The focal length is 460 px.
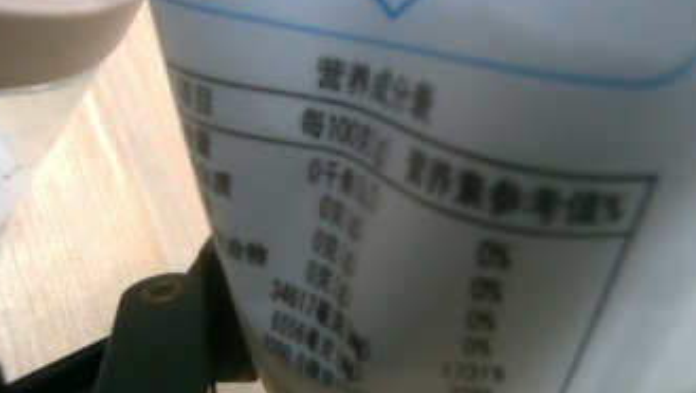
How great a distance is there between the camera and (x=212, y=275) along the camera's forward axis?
0.084 m

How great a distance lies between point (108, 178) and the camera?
0.162 meters

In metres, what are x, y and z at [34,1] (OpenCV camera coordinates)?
(-0.041, -0.026, 0.060)

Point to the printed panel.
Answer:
(464, 184)

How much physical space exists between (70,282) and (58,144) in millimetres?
50

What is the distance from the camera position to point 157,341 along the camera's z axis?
0.224 ft

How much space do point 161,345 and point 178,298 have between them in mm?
11

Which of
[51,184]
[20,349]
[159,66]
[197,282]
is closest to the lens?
[197,282]

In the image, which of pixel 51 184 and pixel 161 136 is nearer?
pixel 51 184

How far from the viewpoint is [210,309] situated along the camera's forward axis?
0.259ft

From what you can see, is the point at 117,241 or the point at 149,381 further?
the point at 117,241

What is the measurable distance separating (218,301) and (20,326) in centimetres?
7.7

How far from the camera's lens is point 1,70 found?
63mm

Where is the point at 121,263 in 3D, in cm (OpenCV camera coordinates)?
(-7.2, 2.1, 15.0)

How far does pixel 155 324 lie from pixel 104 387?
13mm

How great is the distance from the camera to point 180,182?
0.183m

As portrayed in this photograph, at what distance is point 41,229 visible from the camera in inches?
5.44

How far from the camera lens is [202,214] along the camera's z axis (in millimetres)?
182
